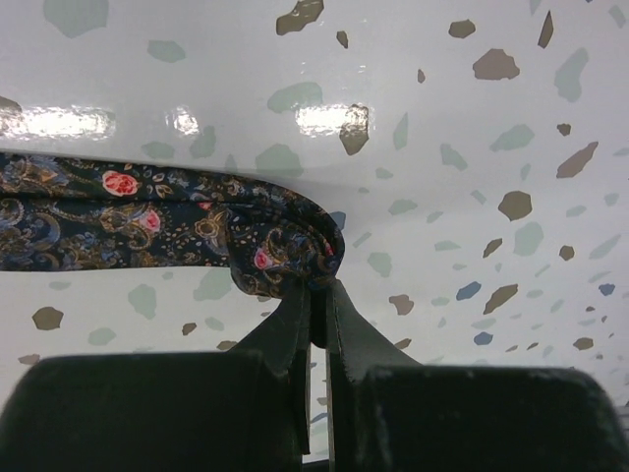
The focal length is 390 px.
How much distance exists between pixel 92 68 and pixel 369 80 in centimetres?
9.7

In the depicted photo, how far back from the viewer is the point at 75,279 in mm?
172

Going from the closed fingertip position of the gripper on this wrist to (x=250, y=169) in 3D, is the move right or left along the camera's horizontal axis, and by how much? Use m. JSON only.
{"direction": "left", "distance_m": 0.028}

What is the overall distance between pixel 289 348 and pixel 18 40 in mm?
128

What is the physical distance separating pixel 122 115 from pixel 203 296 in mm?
91

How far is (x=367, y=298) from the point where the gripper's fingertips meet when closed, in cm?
7.1

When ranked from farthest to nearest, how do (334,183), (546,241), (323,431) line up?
(323,431) > (546,241) > (334,183)

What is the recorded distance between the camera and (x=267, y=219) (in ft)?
0.49

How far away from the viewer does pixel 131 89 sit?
13.3 centimetres

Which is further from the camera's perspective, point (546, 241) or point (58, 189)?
point (546, 241)

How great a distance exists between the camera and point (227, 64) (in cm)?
13.5

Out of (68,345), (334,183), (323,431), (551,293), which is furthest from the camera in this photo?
(323,431)

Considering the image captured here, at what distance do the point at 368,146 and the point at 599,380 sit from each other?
0.31m

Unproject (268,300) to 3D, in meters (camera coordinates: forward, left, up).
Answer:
(0.201, 0.028, -0.030)

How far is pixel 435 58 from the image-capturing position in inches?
5.81

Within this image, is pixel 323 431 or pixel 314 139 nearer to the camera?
pixel 314 139

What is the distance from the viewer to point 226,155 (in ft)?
0.50

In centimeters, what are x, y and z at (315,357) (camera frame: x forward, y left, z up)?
(23.6, 0.4, -7.0)

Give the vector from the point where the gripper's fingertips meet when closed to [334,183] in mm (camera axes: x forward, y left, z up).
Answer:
(20, -7, 44)

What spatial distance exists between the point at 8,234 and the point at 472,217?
20.1 centimetres

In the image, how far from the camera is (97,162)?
0.14 metres

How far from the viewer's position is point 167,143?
14.6 cm

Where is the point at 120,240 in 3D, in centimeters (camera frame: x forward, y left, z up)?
(15.6, 8.2, 0.1)

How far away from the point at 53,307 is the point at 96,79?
109mm

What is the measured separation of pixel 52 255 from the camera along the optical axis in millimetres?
152

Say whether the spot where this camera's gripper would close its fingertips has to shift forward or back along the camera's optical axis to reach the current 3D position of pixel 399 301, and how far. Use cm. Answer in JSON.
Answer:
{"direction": "forward", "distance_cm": 7.1}

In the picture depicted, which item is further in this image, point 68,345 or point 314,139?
point 68,345
